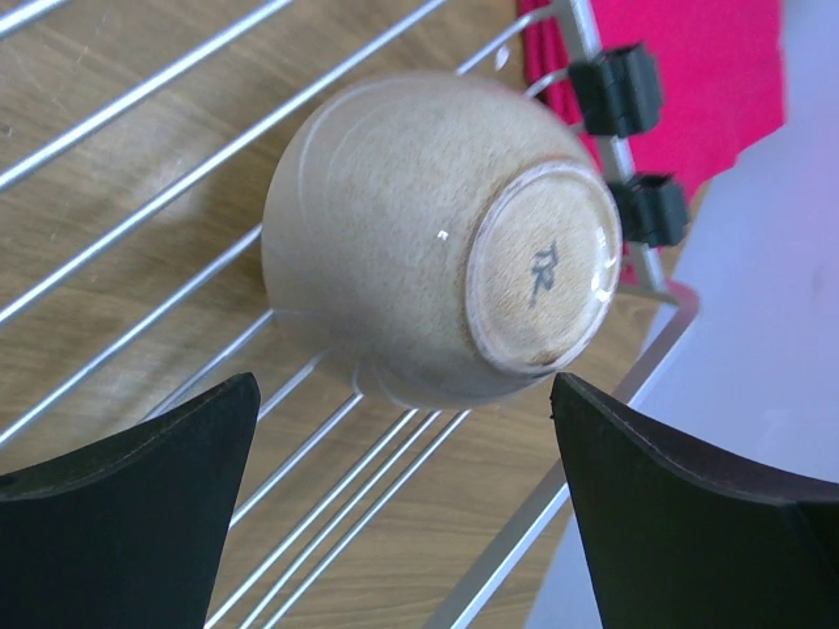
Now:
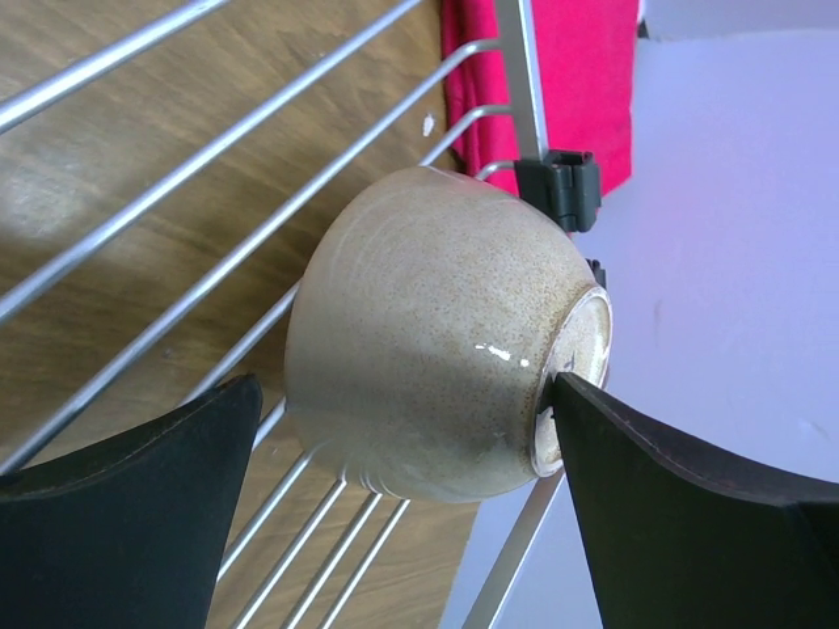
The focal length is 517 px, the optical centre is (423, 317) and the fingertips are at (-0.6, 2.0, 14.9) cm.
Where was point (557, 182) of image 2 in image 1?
[606, 79]
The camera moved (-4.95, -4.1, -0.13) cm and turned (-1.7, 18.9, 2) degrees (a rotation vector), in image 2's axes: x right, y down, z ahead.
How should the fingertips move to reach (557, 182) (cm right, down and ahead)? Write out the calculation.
Match in image 1: (606, 79)
Lens distortion: small
Corrected for the turn = (606, 79) rotated by (1.7, -18.9, -2) degrees = (421, 71)
Shift in x = 421 - 557 = -136 px
Pixels from centre = 421 - 423 = -2 px
Depth = (focal length × move right - pixels from centre × move ahead) / shift = (517 × (-4.95) - (-2) × (-0.13)) / (-136) = (-2559.15 - 0.26) / (-136) = -2559.41 / (-136) = 18.8 cm
Right of the camera = (x - centre x) × depth / focal length = (557 - 423) × 18.8 / 517 = 4.9 cm
Down from the camera = (y - centre y) × depth / focal length = (182 - 317) × 18.8 / 517 = -4.9 cm
Offset = (right, down, depth) - fingertips = (4.9, -4.9, 18.8) - (-0.6, 2.0, 14.9) = (5.5, -6.9, 3.9) cm
Between the fingers? no
